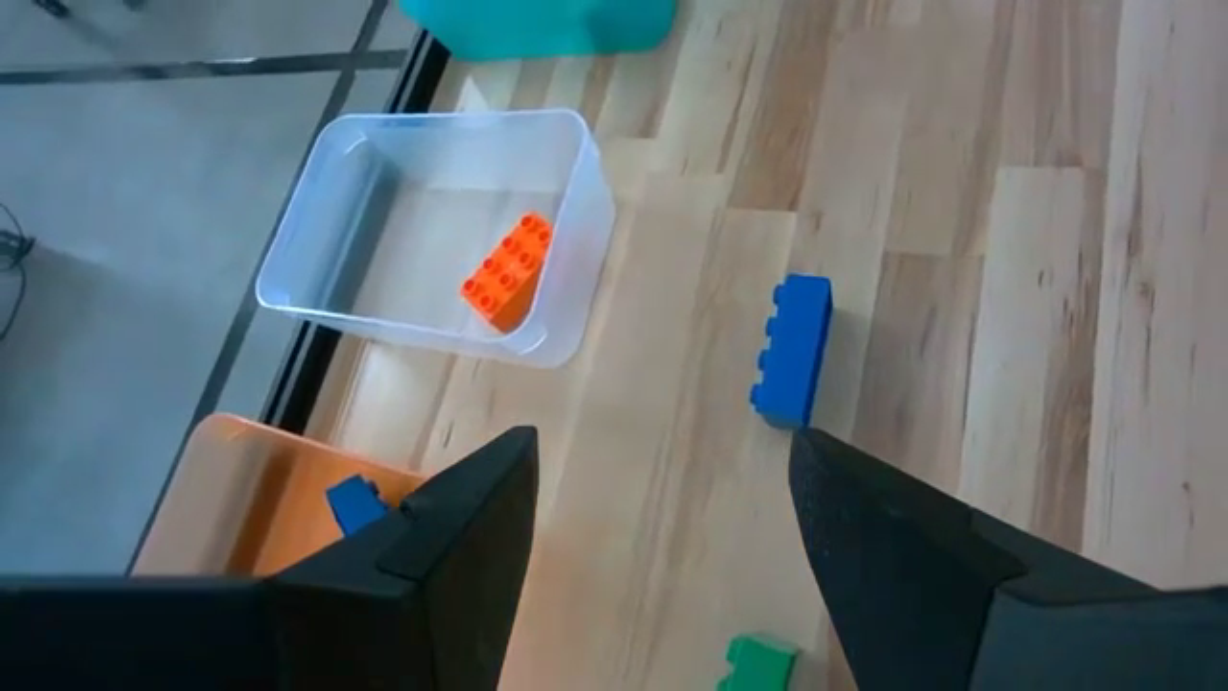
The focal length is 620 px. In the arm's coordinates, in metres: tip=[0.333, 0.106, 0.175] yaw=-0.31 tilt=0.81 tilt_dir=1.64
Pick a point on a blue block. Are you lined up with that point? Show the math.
Blue block: pixel (791, 357)
Where the gripper would land if lowered straight down: (800, 547)
Gap right in the image ≈ 0.008 m
Gap up in the image ≈ 0.075 m
Image right, in the arm's axes = (cos(yaw), sin(yaw)) = (cos(-0.31), sin(-0.31)) = (0.952, -0.305)
Image up, in the arm's axes = (-sin(yaw), cos(yaw)) = (0.305, 0.952)
Move = gap right · image right + gap up · image up = 0.008 · (0.952, -0.305) + 0.075 · (0.305, 0.952) = (0.030, 0.069) m
Goal = tip + move = (0.333, 0.106) + (0.030, 0.069) = (0.363, 0.175) m
Length of the move = √(0.030² + 0.069²) = 0.075 m
Lined up (within 0.02 m)? 0.075 ≥ 0.02, so no
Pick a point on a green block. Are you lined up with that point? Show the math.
Green block: pixel (760, 655)
Where the gripper would land if lowered straight down: (800, 547)
Gap right in the image ≈ -0.016 m
Gap up in the image ≈ -0.042 m
Image right, in the arm's axes = (cos(yaw), sin(yaw)) = (cos(-0.31), sin(-0.31)) = (0.952, -0.305)
Image up, in the arm's axes = (-sin(yaw), cos(yaw)) = (0.305, 0.952)
Move = gap right · image right + gap up · image up = -0.016 · (0.952, -0.305) + (-0.042) · (0.305, 0.952) = (-0.028, -0.035) m
Goal = tip + move = (0.333, 0.106) + (-0.028, -0.035) = (0.305, 0.071) m
Length of the move = √((-0.028)² + (-0.035)²) = 0.045 m
Lined up (within 0.02 m)? 0.045 ≥ 0.02, so no
